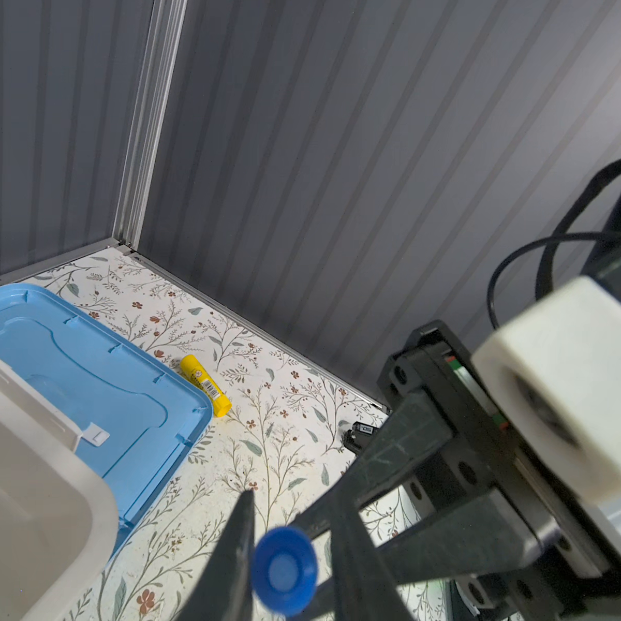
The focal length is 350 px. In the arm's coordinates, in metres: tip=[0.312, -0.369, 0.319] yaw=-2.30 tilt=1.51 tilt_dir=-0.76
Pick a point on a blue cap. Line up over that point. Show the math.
Blue cap: pixel (282, 570)
Going straight down, the gripper lands: below the picture
Gap right in the picture ≈ -0.004 m
Gap up in the picture ≈ -0.015 m, ignoring height (the point only appears above the landing spot because of the viewpoint)
Picture right, in the arm's axes = (cos(yaw), sin(yaw)) = (cos(-2.30), sin(-2.30)) = (-0.666, -0.746)
Picture up, in the arm's axes = (-sin(yaw), cos(yaw)) = (0.746, -0.666)
Move = gap right × picture right + gap up × picture up = -0.004 × (-0.666, -0.746) + (-0.015) × (0.746, -0.666) = (-0.009, 0.013) m
New position = tip + move = (0.312, -0.369) + (-0.009, 0.013) = (0.303, -0.356) m
Distance to move = √((-0.009)² + 0.013²) = 0.016 m
Lined up before moving (within 0.02 m)? 0.016 < 0.02, so yes
